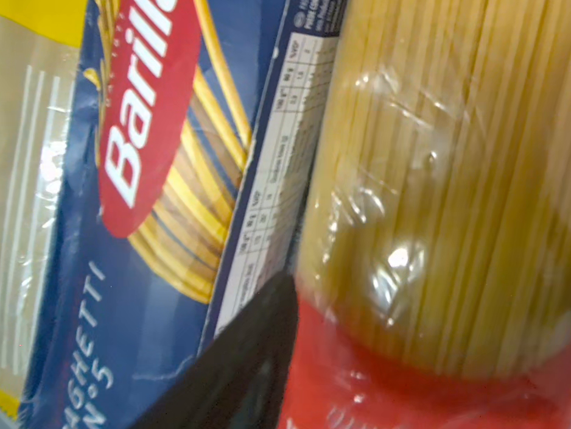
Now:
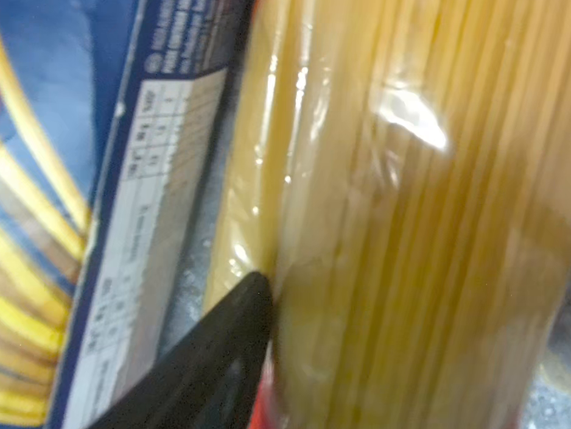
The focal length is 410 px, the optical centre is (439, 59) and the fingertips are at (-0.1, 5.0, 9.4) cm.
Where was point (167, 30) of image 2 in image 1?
out of view
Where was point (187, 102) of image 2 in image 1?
[318, 55]
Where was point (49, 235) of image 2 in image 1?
[224, 147]
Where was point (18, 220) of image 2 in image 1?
[207, 134]
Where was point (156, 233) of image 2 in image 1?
[291, 162]
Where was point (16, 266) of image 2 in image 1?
[203, 169]
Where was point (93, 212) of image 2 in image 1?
[253, 133]
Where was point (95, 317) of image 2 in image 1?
[247, 223]
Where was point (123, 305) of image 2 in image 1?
[265, 218]
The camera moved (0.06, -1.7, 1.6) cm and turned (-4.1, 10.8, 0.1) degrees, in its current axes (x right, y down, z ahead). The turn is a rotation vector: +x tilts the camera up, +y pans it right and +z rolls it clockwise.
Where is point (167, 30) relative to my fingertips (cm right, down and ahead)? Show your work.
Match in image 1: out of view, so can't triangulate
Depth by eye ~ 7.8 cm
Right of the camera = (x - centre x) * depth / focal length = (167 - 439) * 7.8 / 410 = -5.2 cm
Down from the camera = (y - centre y) * depth / focal length = (30 - 59) * 7.8 / 410 = -0.6 cm
From the fingertips = (right, down, depth) - fingertips = (-5.2, -0.6, 7.8) - (-0.1, 5.0, 9.4) = (-5.1, -5.6, -1.6) cm
Between the fingers? no
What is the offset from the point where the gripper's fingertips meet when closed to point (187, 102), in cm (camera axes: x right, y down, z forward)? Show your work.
Match in image 1: (318, 55)
Lens distortion: small
With the camera's turn undone = (318, 55) rotated by (4.1, -10.8, -0.1) degrees = (227, 24)
Disparity in y = 24 - 102 = -78 px
Pixels from centre = 24 - 59 = -35 px
Depth = (focal length * move down - pixels from centre * move ahead) / disparity = (410 * (-1.7) - (-35) * 1.6) / (-78) = (-697 - (-56)) / (-78) = -641 / (-78) = 8.2 cm
Right of the camera = (x - centre x) * depth / focal length = (187 - 439) * 8.2 / 410 = -5.0 cm
Down from the camera = (y - centre y) * depth / focal length = (102 - 59) * 8.2 / 410 = 0.9 cm
From the fingertips = (right, down, depth) - fingertips = (-5.0, 0.9, 8.2) - (-0.1, 5.0, 9.4) = (-4.9, -4.1, -1.2) cm
Between the fingers? no
